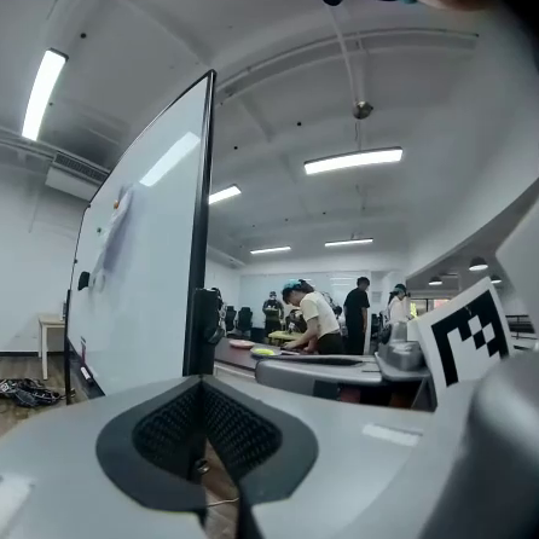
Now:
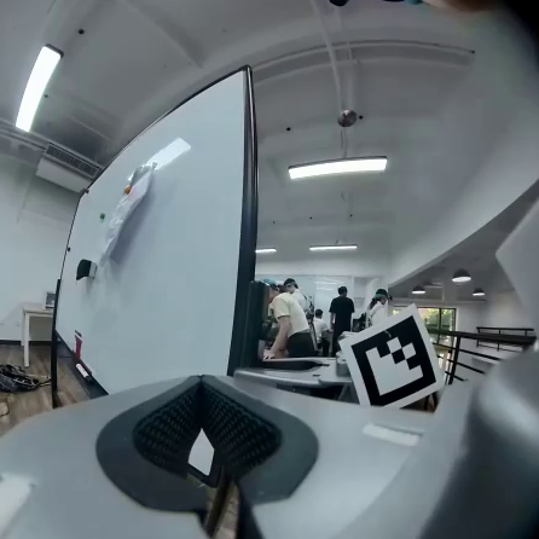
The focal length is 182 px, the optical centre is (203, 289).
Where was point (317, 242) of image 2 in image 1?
[332, 237]
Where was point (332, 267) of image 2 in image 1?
[349, 262]
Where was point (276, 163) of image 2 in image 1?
[289, 159]
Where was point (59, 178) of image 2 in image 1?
[69, 186]
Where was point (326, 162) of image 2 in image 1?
[343, 156]
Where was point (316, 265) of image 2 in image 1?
[331, 261]
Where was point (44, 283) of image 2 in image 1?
[58, 293]
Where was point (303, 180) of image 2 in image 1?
[319, 175]
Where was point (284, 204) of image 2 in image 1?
[297, 201]
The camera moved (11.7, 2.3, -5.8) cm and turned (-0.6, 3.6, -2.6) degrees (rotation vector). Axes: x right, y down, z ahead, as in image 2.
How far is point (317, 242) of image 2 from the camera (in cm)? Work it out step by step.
In image 1: (332, 237)
Lens distortion: too large to triangulate
Depth ≈ 473.4 cm
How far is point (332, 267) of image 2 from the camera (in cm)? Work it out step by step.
In image 1: (349, 262)
Lens distortion: too large to triangulate
Depth ≈ 450.3 cm
